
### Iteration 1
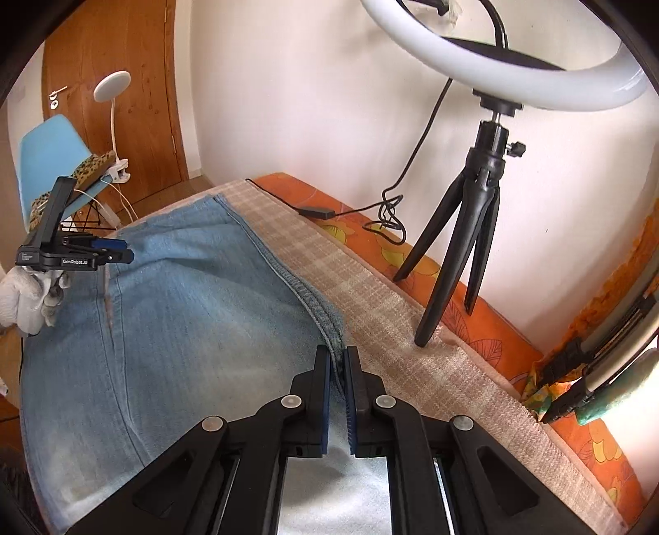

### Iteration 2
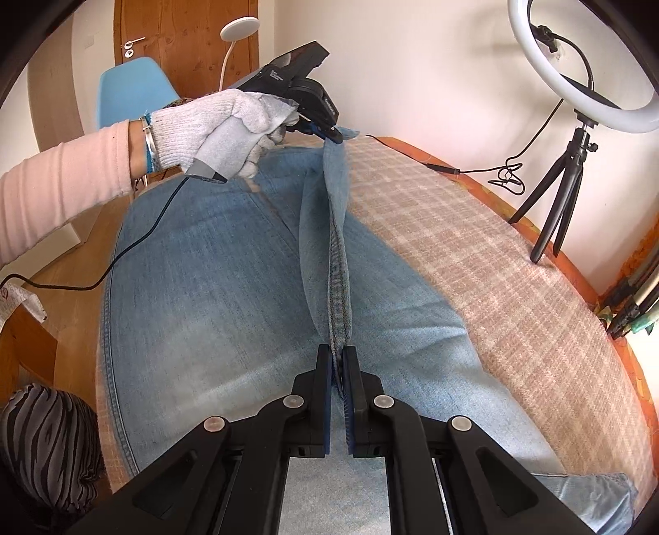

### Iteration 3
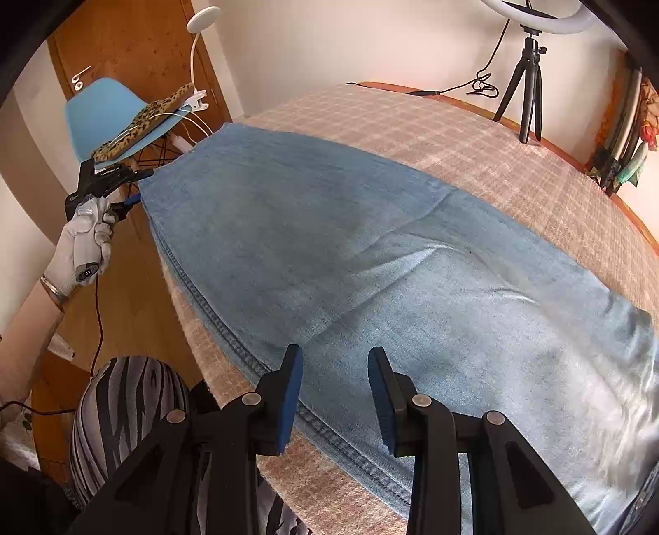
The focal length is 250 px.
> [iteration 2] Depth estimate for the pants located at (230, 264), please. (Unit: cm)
23.3 centimeters, roughly.
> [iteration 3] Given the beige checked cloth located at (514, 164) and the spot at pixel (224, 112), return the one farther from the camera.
The spot at pixel (224, 112) is the more distant one.
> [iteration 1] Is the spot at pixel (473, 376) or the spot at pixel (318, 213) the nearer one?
That's the spot at pixel (473, 376).
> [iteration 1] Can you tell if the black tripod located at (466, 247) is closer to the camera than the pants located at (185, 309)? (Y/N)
Y
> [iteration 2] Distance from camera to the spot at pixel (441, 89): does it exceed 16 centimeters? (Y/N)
Y
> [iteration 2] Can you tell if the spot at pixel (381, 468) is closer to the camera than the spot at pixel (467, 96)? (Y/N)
Y
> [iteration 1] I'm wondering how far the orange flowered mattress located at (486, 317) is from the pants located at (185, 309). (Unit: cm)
Best guess: 32.6 centimeters.
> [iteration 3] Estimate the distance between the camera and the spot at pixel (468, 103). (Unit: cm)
39.2 centimeters.
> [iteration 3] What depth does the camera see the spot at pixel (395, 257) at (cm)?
It's roughly 17.8 centimeters from the lens.
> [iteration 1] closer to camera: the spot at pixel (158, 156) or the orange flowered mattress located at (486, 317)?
The closer one is the orange flowered mattress located at (486, 317).
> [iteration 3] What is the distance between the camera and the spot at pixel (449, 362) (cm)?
Maybe 13.4 centimeters.
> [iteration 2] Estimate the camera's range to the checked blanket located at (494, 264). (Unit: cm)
It's about 25.3 centimeters away.
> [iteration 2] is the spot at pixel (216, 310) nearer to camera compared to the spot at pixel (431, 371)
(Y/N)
N
